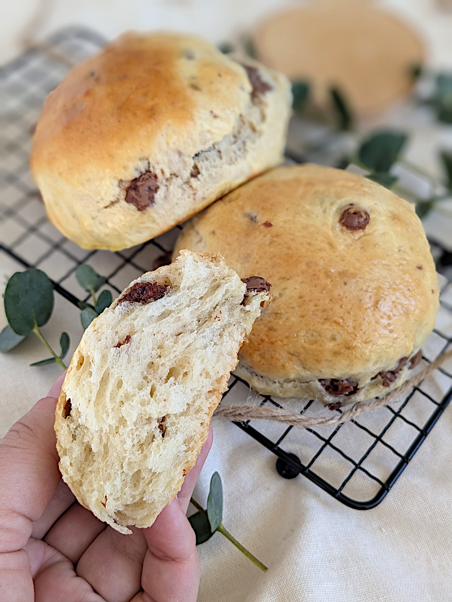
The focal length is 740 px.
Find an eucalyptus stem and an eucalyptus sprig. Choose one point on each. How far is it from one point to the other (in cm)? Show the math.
Eucalyptus stem: pixel (231, 538), depth ≈ 27.6 cm
Eucalyptus sprig: pixel (215, 519), depth ≈ 27.2 cm
Difference in the image plane ≈ 1.0 cm
Depth difference = 27.6 − 27.2 = 0.4 cm
Total distance = √(difference in the image plane² + depth difference²) = √(1.0² + 0.4²) = 1.1 cm
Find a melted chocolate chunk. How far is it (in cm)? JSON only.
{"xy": [144, 292], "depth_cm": 24.1}
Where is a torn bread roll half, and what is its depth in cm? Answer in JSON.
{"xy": [151, 386], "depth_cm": 23.8}
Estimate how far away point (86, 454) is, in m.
0.244
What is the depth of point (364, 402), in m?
0.283
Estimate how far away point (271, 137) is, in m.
0.313
